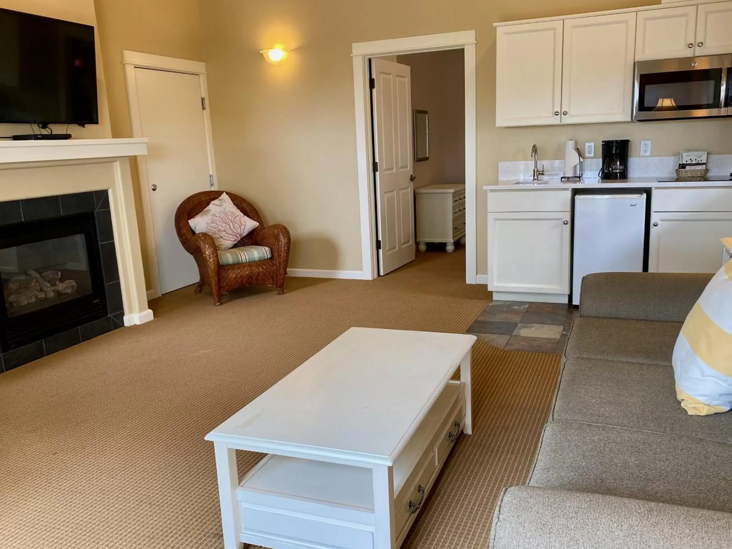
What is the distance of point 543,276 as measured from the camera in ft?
14.8

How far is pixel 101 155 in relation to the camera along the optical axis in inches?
160

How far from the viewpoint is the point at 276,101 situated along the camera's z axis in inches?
224

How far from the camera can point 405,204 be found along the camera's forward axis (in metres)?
6.22

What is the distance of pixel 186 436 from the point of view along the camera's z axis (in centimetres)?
275

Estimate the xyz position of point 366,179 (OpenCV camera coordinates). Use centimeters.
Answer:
(0, -85, 554)

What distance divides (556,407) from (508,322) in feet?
7.88

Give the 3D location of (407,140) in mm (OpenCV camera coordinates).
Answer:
(415, -1330, 6150)

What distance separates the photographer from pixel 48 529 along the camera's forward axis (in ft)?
6.98

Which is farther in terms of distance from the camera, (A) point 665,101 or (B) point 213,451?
(A) point 665,101

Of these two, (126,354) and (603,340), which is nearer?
(603,340)

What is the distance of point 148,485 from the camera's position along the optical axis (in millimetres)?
2371

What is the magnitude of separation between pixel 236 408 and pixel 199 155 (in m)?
3.44

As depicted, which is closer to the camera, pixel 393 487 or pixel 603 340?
pixel 393 487

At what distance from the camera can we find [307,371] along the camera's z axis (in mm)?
2296

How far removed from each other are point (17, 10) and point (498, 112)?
128 inches

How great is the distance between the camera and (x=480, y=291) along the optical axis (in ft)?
16.5

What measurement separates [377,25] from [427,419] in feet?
13.0

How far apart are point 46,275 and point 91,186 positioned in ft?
2.16

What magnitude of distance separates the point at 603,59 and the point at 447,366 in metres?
3.06

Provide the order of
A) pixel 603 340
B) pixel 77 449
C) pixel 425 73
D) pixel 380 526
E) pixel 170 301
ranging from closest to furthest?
pixel 380 526
pixel 603 340
pixel 77 449
pixel 170 301
pixel 425 73

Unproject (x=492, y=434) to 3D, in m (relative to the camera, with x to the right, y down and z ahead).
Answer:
(0.54, 0.68, 2.62)

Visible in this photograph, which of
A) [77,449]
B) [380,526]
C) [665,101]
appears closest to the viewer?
[380,526]
